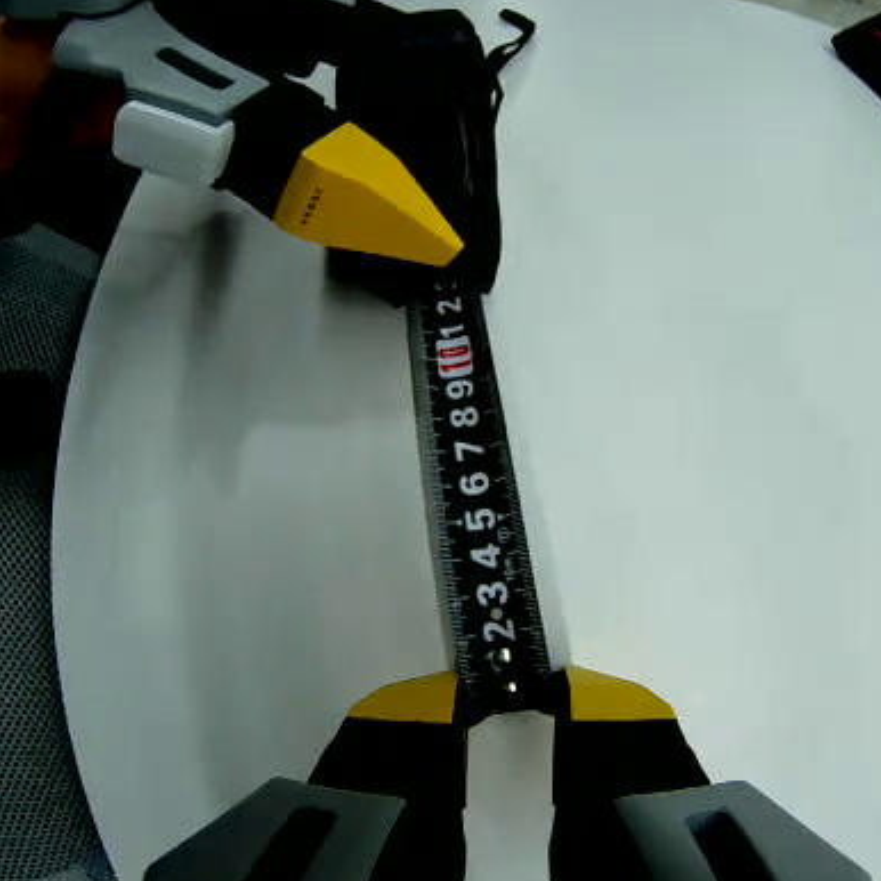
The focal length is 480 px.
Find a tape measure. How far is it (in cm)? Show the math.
Pixel: (473, 510)
Edge pixels: (428, 506), (518, 490)
Apparent size = √((518 − 428)² + (506 − 490)²) = 91 px
Physical size ≈ 2.3 cm
Depth = focal length × physical size / apparent size = 480 × 2.3 / 91 = 12.1 cm
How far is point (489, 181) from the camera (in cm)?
13.8
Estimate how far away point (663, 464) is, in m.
0.142
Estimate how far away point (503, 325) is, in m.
0.159
